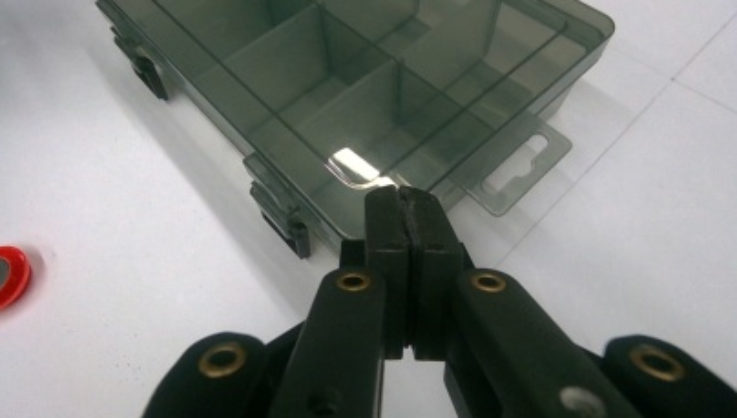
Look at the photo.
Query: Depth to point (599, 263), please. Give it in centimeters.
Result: 15.3 cm
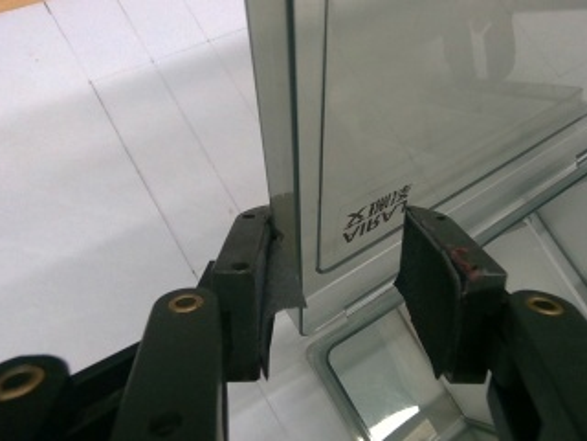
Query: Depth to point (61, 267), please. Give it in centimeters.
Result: 16.0 cm
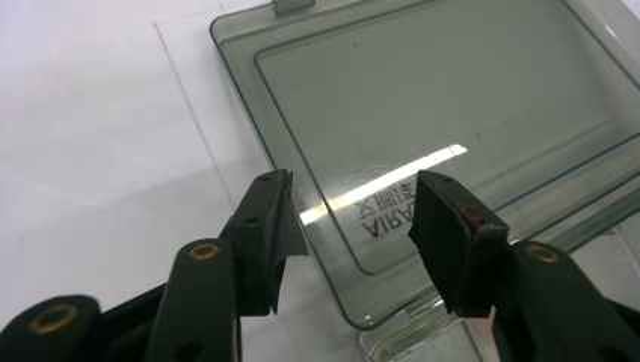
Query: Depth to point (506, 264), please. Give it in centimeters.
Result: 7.0 cm
